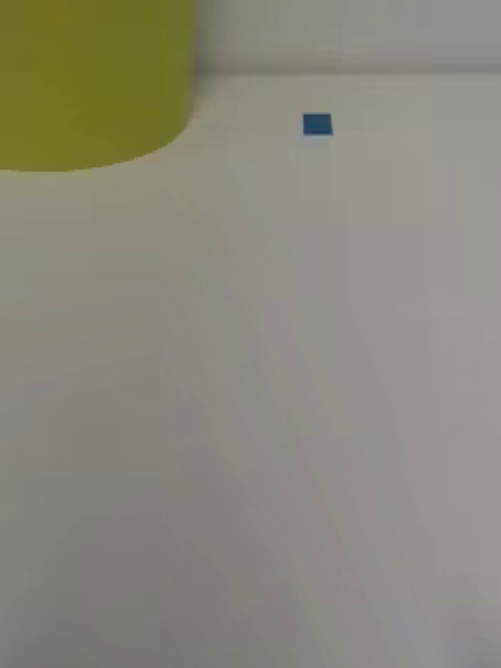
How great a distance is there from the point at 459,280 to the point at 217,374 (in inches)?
4.86

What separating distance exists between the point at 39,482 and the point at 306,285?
153 millimetres

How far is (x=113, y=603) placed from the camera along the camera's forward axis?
242 mm

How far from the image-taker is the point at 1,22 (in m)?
0.429

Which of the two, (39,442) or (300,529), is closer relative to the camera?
(300,529)

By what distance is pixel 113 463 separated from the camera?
0.951ft

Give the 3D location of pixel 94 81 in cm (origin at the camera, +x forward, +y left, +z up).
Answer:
(45.7, 8.6, 14.0)

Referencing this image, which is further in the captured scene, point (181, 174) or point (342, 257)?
point (181, 174)

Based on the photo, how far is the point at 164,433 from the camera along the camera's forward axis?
0.301m

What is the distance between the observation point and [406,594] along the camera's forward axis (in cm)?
23.8

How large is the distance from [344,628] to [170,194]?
11.10 inches

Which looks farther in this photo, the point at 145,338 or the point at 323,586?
the point at 145,338

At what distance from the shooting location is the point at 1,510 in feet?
0.896

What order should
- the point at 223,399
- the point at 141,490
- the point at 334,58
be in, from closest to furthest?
the point at 141,490 < the point at 223,399 < the point at 334,58

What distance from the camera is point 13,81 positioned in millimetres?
450

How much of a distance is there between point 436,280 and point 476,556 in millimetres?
157

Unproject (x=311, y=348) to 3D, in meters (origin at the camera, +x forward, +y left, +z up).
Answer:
(0.339, -0.024, -0.006)

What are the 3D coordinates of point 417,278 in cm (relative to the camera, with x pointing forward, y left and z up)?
(37.8, -7.5, 2.5)

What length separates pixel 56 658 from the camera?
0.749 ft

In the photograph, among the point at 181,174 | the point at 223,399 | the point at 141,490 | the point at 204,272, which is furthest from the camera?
the point at 181,174

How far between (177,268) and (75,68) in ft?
0.465

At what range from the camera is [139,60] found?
18.26 inches

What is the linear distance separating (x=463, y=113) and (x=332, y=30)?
125mm
